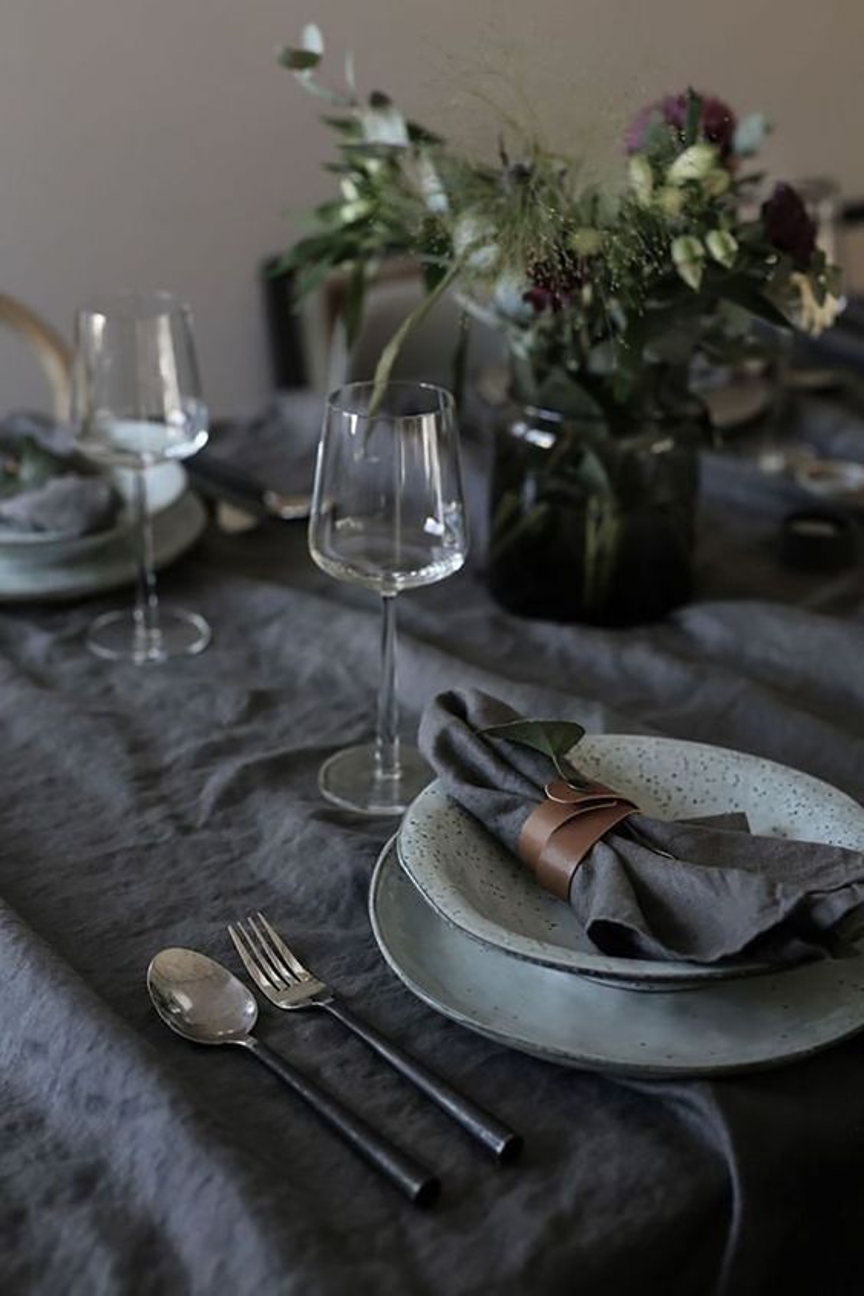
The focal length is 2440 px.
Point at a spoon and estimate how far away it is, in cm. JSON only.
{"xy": [233, 1024], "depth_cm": 110.3}
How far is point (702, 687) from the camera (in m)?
1.423
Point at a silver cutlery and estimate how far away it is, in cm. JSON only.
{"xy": [317, 993], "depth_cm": 111.9}
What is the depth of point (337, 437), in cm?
122.0
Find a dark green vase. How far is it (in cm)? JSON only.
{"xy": [592, 517], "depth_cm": 147.4}
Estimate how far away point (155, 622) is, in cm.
150.6
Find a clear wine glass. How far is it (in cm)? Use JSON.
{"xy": [386, 550], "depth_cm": 125.7}
